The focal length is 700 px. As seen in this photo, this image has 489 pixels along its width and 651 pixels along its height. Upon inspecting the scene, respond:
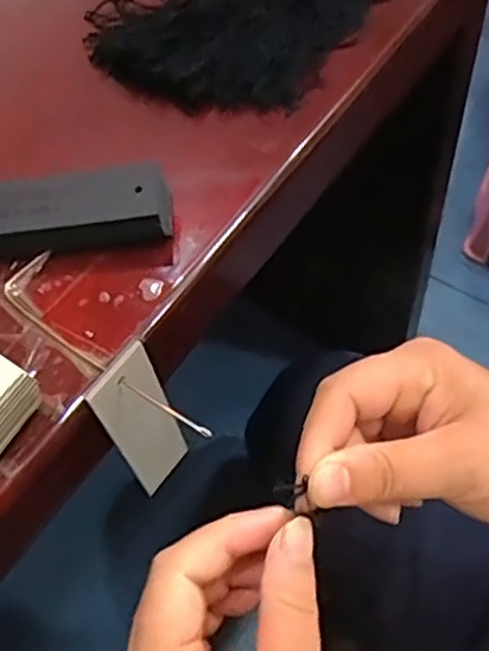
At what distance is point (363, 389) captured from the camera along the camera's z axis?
0.848 ft

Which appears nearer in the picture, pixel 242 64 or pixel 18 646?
pixel 242 64

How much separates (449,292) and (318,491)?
0.934 m

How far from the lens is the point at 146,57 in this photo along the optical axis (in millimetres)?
369

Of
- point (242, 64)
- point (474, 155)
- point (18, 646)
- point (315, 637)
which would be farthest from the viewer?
point (474, 155)

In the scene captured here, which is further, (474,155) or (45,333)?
(474,155)

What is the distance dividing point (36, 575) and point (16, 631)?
68mm

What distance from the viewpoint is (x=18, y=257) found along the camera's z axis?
1.103 feet

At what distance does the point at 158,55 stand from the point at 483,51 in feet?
3.679

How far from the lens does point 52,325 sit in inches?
12.36

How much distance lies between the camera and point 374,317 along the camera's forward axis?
0.970m

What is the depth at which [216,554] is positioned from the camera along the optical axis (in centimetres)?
23.8

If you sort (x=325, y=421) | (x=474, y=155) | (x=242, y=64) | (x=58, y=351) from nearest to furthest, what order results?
1. (x=325, y=421)
2. (x=58, y=351)
3. (x=242, y=64)
4. (x=474, y=155)

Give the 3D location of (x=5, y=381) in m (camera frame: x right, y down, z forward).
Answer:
(-0.092, 0.021, 0.275)

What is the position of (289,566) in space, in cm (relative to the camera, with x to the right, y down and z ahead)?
(1.5, 7.9, 23.6)

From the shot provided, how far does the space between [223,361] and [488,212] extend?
47.0 cm

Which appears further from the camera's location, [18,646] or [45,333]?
[18,646]

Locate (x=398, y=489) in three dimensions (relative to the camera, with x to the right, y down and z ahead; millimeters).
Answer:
(54, 56, 246)

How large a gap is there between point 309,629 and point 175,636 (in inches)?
1.68

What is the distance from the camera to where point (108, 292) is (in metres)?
0.320

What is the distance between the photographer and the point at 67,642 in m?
0.942

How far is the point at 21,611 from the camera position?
0.931 m

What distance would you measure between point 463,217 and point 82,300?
1.171m
